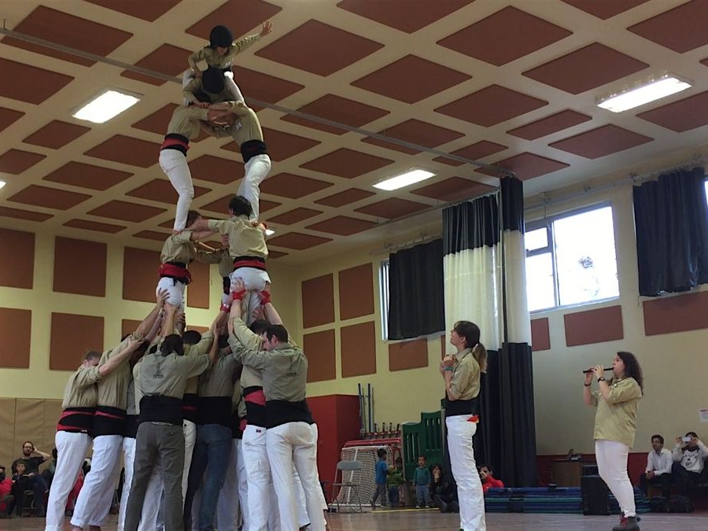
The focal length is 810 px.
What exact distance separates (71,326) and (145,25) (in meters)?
10.6

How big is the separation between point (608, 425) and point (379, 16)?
5.82 meters

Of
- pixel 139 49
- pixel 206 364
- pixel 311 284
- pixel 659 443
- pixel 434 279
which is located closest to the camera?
pixel 206 364

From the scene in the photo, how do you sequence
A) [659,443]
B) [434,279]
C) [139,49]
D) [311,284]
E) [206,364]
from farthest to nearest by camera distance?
[311,284] > [434,279] > [659,443] > [139,49] > [206,364]

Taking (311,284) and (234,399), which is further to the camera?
(311,284)

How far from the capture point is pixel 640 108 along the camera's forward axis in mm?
13558

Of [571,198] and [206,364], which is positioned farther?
[571,198]

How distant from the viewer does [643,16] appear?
10.8 m

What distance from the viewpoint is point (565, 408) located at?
55.0 ft

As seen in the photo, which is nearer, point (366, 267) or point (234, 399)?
point (234, 399)

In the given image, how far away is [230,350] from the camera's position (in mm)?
7827

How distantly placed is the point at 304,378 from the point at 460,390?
1.67 meters

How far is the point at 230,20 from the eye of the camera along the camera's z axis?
1051 centimetres

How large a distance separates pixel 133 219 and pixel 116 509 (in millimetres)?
6521

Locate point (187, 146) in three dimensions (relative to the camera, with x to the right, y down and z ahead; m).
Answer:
(-1.68, -1.20, 8.10)

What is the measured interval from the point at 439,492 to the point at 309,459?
31.8 ft

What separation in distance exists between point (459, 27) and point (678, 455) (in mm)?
8598

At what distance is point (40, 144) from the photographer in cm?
1431

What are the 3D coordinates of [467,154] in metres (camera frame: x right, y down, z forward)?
(2.17, -2.13, 15.65)

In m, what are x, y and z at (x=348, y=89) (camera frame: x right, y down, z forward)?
(-0.10, -2.78, 12.77)

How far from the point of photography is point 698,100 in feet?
43.6

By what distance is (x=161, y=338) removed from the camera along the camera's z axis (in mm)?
7715

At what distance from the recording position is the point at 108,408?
7932mm
